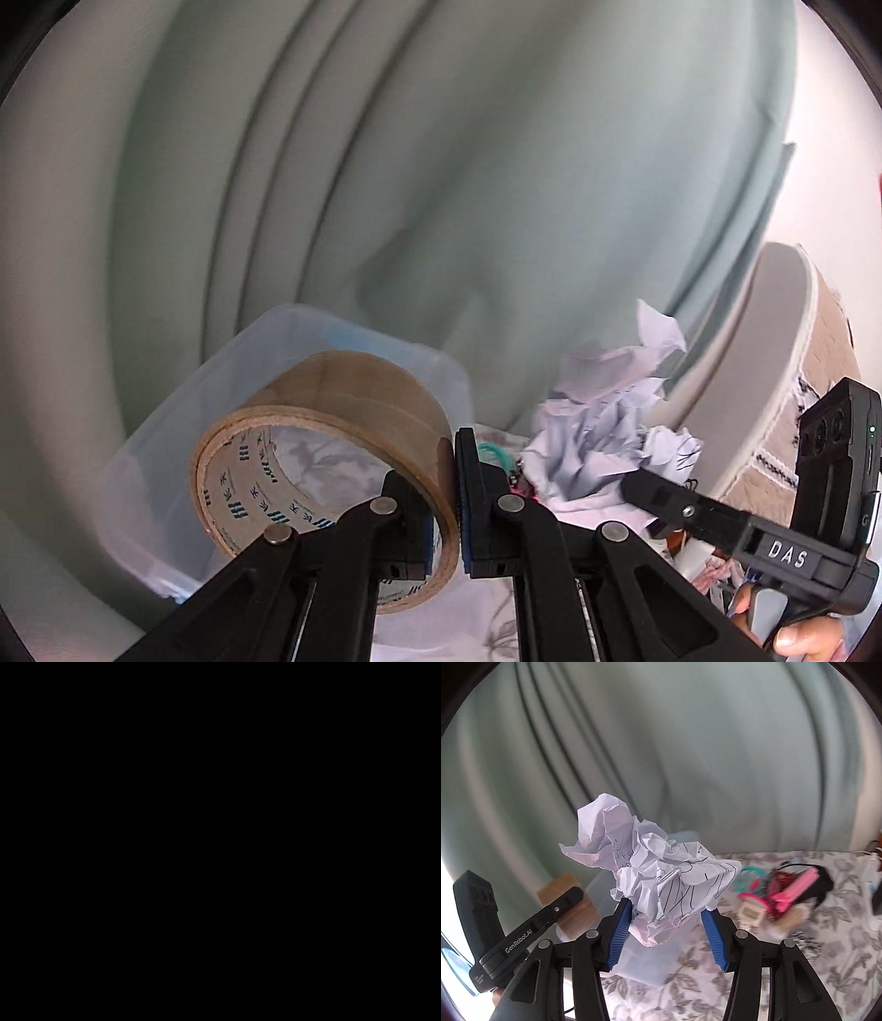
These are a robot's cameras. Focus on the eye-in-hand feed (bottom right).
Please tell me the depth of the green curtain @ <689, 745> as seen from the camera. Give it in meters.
0.286 meters
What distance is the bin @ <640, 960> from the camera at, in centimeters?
20.3 centimeters
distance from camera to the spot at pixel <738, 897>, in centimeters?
34.5 centimeters
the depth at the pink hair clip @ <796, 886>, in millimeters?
228 millimeters
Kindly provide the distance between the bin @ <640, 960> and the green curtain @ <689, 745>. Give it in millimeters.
388 millimeters
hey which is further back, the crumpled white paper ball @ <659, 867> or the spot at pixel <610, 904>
The spot at pixel <610, 904>
